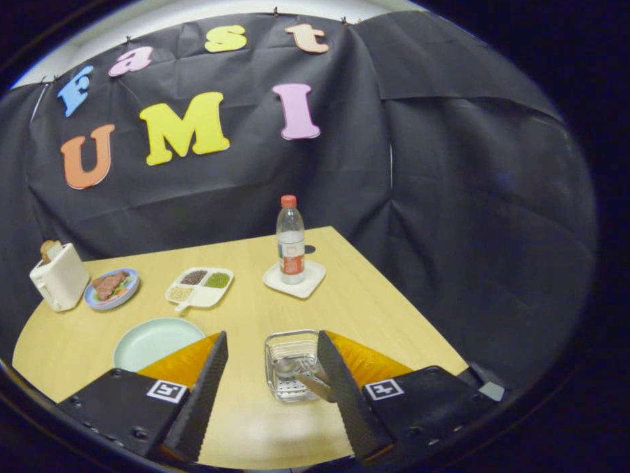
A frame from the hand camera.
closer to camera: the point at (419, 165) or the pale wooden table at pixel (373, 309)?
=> Should be the pale wooden table at pixel (373, 309).
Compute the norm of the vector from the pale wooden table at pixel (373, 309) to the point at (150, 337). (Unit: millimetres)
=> Around 462 mm, point to point.
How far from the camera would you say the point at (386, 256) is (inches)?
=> 43.6 in, roughly.
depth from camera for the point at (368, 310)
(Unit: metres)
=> I'd estimate 0.410 m.
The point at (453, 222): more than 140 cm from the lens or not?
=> No.
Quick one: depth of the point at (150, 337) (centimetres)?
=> Maybe 29.2 cm.
